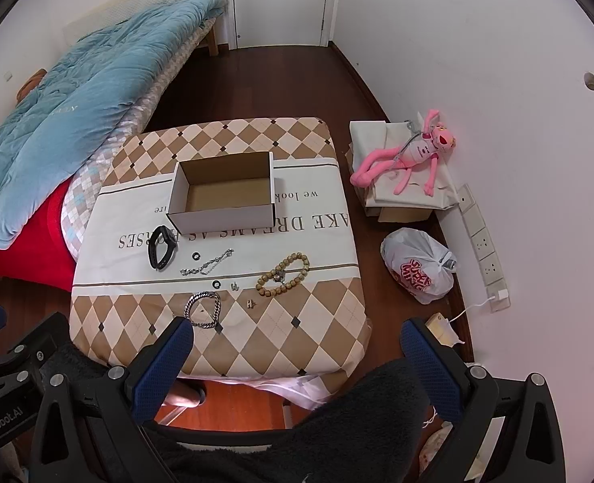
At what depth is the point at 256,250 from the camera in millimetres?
416

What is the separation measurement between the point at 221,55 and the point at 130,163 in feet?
6.280

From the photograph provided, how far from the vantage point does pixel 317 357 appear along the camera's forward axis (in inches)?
13.53

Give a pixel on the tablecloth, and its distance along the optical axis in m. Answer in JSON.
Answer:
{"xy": [218, 235], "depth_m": 0.425}

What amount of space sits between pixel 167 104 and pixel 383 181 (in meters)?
1.465

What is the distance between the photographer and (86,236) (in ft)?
1.329

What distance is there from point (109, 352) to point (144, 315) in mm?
107

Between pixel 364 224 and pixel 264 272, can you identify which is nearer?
pixel 264 272

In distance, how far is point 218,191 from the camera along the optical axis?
464 mm

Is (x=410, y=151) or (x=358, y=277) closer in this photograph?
(x=358, y=277)

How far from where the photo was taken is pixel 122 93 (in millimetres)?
489

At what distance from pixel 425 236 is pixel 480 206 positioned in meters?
0.228

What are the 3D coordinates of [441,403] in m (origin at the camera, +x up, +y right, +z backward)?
(-0.057, 0.052, -0.063)

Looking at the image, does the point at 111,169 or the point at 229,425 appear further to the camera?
the point at 229,425

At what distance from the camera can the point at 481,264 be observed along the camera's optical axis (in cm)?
66.2

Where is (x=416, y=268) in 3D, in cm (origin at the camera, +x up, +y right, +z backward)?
(-8.3, 37.2, -71.0)

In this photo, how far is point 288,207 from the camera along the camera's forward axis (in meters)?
0.457

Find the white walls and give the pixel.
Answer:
(500, 94)

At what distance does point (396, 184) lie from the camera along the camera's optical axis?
82.6 cm
